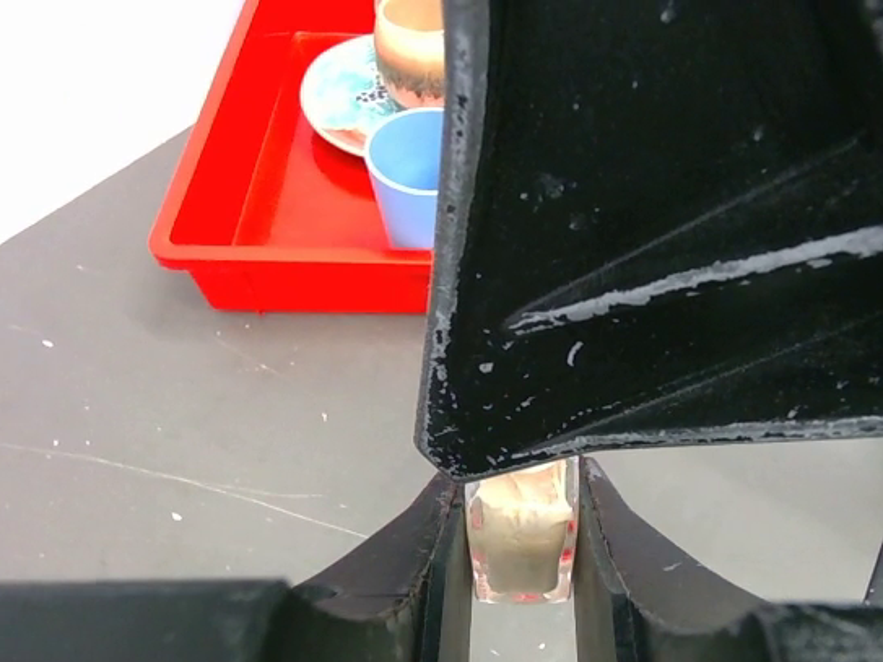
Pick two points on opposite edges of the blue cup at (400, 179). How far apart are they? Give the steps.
Physical size ≈ 9.1 cm
Edge pixels: (396, 246), (405, 111)
Size in the image = √((405 − 396)² + (246 − 111)²) = 135 px
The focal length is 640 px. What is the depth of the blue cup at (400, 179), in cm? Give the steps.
Depth = focal length × physical size / size in the image = 640 × 9.1 / 135 = 43.1 cm
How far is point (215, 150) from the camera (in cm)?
50.6
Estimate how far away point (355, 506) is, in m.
0.42
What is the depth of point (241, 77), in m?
0.56
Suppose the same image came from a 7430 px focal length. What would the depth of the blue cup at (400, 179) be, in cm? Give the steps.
Depth = focal length × physical size / size in the image = 7430 × 9.1 / 135 = 500.8 cm
